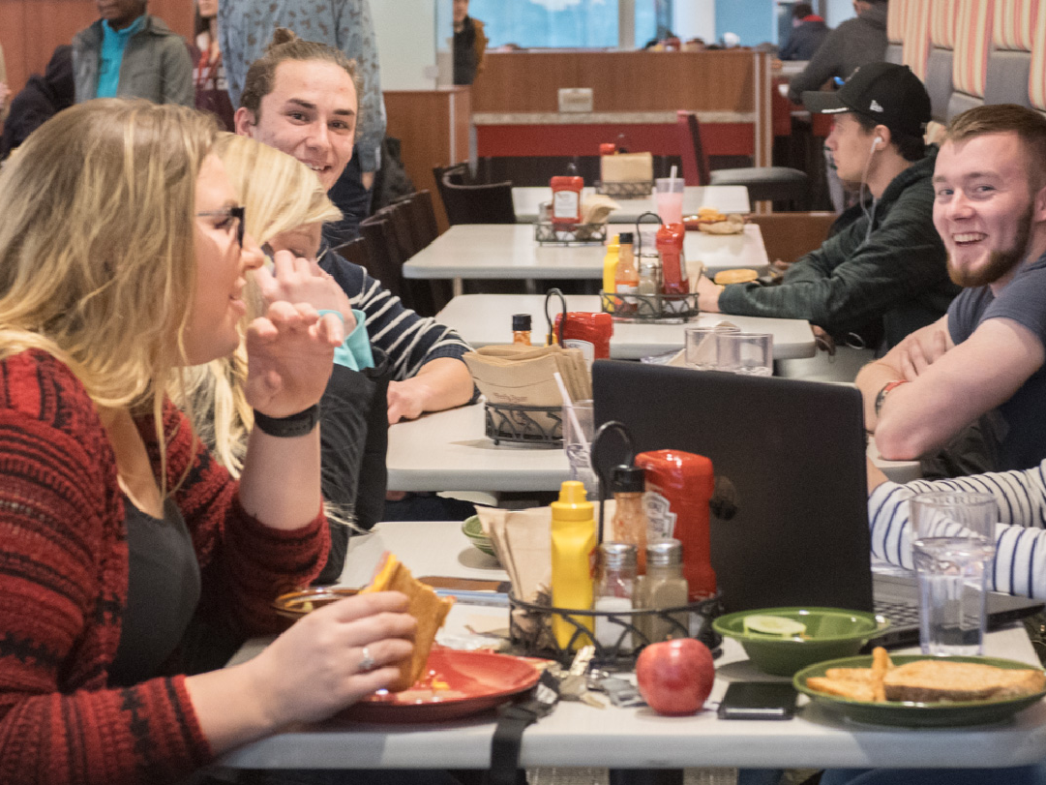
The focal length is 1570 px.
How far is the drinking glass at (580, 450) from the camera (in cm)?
210.4
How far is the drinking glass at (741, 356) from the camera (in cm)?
281.4
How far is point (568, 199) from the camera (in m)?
4.934
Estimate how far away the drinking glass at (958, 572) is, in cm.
161.6
